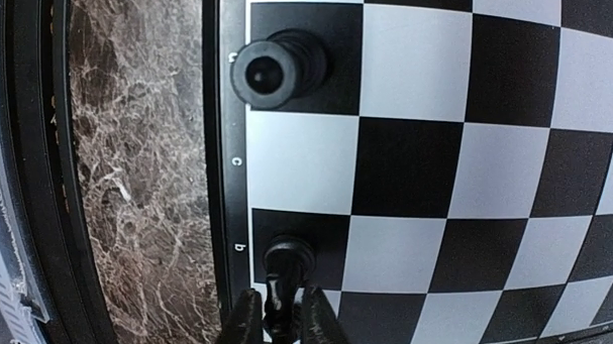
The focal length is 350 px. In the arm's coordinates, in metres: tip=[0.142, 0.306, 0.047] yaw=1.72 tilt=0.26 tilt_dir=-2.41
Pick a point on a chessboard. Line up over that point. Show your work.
Chessboard: at (443, 177)
Spot straight below the gripper: (281, 302)
Error right in the picture ≈ 0.047 m
Error up in the picture ≈ 0.034 m
Picture right, in the arm's axes = (cos(yaw), sin(yaw)) = (cos(1.72), sin(1.72)) = (-0.149, 0.989)
Picture up, in the arm's axes = (-sin(yaw), cos(yaw)) = (-0.989, -0.149)
Move = error right × picture right + error up × picture up = 0.047 × (-0.149, 0.989) + 0.034 × (-0.989, -0.149) = (-0.041, 0.041) m
Target = tip + move = (0.142, 0.306) + (-0.041, 0.041) = (0.101, 0.347) m
Distance to move = √((-0.041)² + 0.041²) = 0.058 m
Already lined up (within 0.02 m)? 0.058 ≥ 0.02, so no
